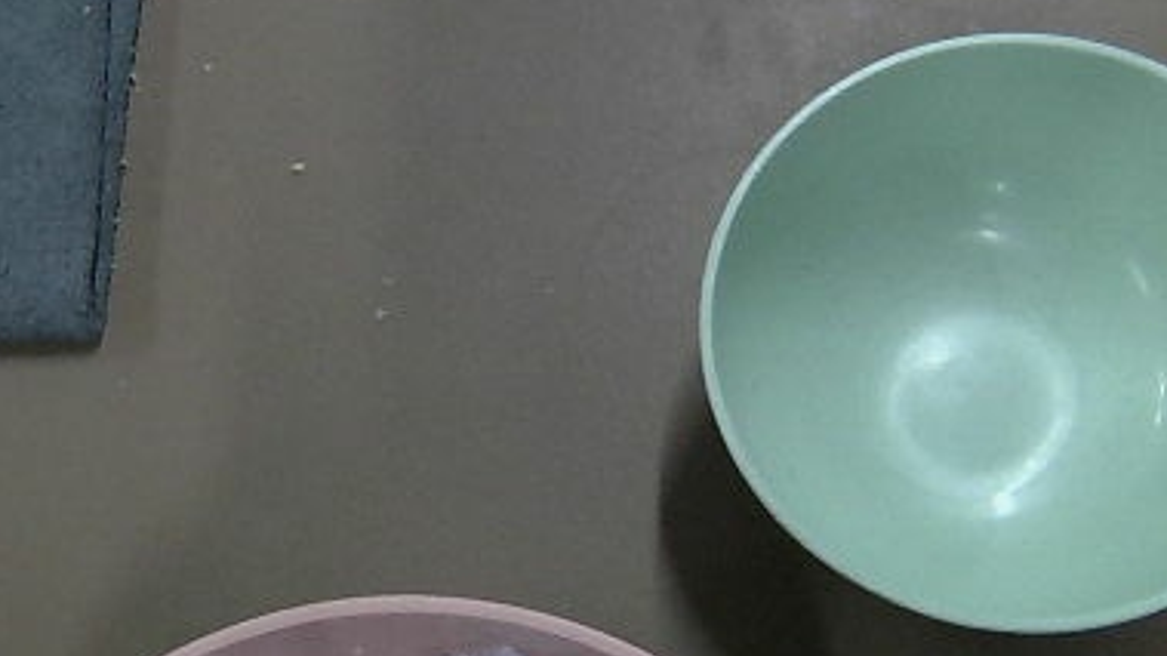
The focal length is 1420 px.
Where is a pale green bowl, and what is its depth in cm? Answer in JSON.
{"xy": [1023, 306], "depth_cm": 35.9}
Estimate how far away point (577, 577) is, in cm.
36.5
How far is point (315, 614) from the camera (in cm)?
27.6
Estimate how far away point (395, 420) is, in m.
0.38
